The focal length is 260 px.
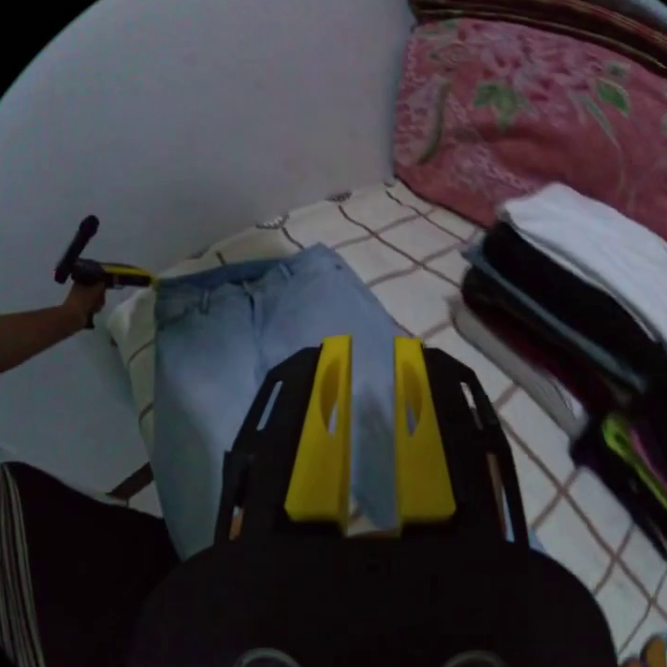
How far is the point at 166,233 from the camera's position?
0.767 metres

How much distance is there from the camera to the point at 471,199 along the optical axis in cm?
77.3

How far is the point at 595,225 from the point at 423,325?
43.4 cm

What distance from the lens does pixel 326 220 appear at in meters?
0.959

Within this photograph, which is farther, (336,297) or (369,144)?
(369,144)

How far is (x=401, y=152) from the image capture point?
0.902m

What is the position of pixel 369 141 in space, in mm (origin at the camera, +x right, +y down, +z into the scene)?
(108, -752, 891)

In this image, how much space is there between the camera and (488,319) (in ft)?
1.557

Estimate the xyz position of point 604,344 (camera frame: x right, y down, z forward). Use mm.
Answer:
(393, -2, 253)

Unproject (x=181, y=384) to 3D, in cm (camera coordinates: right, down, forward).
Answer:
(-36.4, 10.8, 57.4)

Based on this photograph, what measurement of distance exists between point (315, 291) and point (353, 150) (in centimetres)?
64.2

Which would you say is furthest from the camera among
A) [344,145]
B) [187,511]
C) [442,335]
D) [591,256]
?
[344,145]

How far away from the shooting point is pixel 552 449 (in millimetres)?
368

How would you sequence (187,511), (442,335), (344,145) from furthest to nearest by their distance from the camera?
(344,145) → (442,335) → (187,511)

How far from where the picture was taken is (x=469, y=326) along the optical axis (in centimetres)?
54.2

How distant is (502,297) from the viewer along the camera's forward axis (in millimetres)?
404

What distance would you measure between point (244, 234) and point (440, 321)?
72.7 cm

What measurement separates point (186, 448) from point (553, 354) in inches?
29.22

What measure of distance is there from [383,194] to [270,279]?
0.667 meters

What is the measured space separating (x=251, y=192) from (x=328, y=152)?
0.308 metres

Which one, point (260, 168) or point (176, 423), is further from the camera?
point (260, 168)

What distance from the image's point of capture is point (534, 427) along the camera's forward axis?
0.405 metres

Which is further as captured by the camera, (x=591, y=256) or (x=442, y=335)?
(x=442, y=335)
